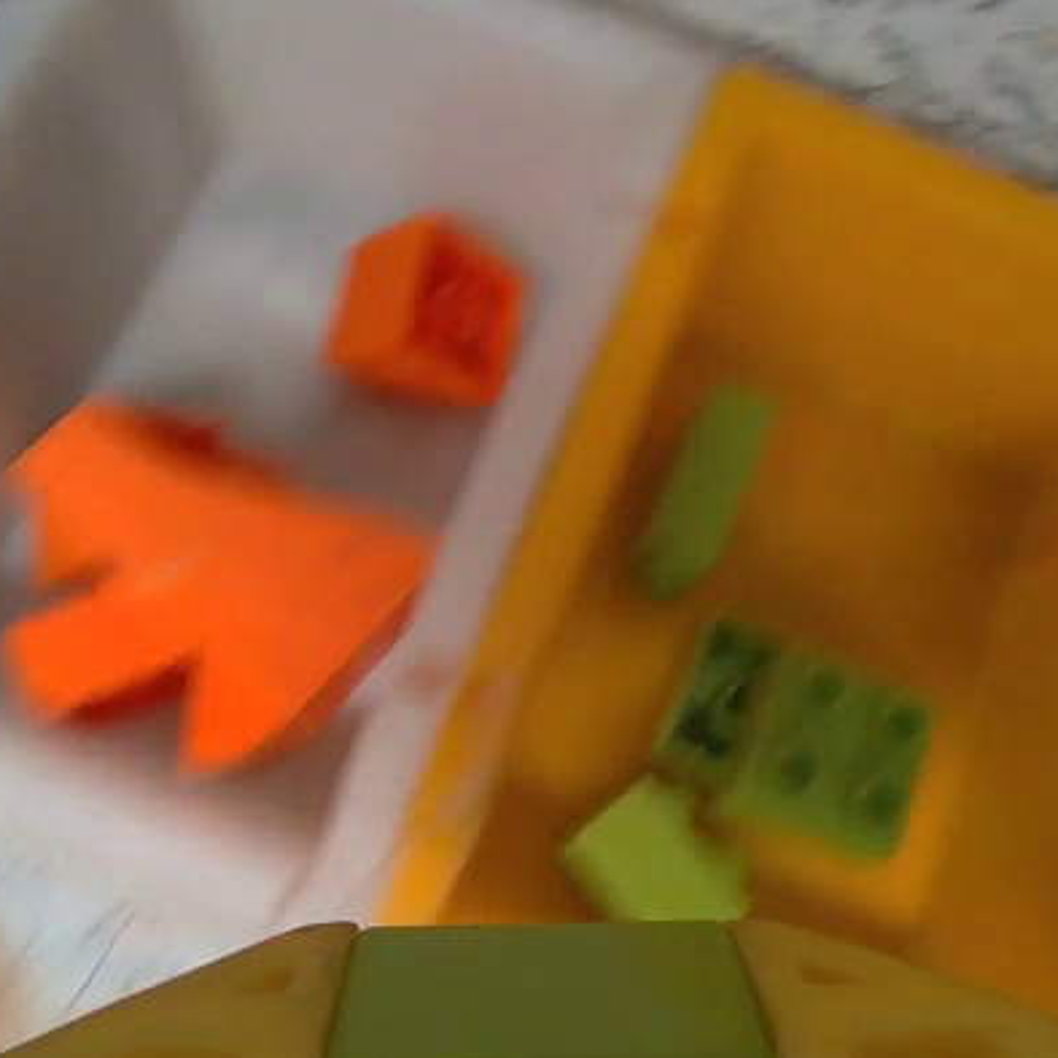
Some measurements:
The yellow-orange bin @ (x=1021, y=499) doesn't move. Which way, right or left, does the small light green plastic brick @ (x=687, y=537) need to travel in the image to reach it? Right.
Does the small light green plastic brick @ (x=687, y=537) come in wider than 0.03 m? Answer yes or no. No.
